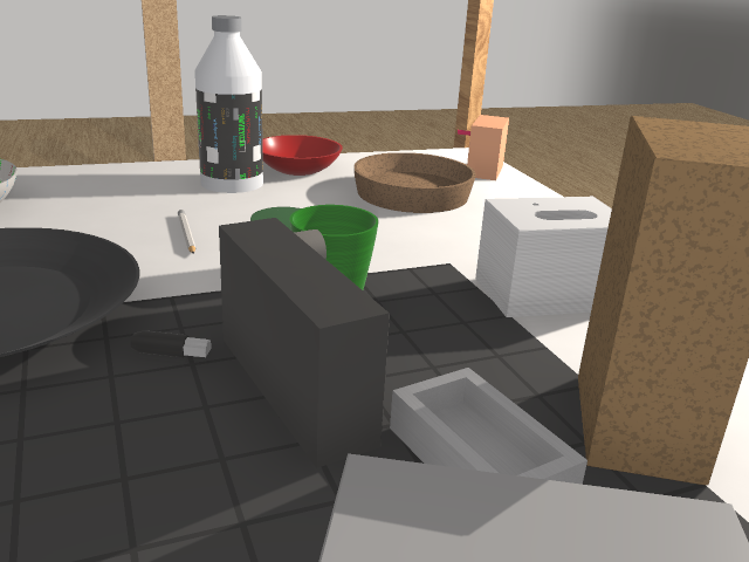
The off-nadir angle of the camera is 65 degrees.
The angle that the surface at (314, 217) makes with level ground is 83 degrees.
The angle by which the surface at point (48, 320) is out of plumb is 90 degrees.
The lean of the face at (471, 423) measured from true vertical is 90 degrees.
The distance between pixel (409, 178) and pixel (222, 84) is 0.23m.
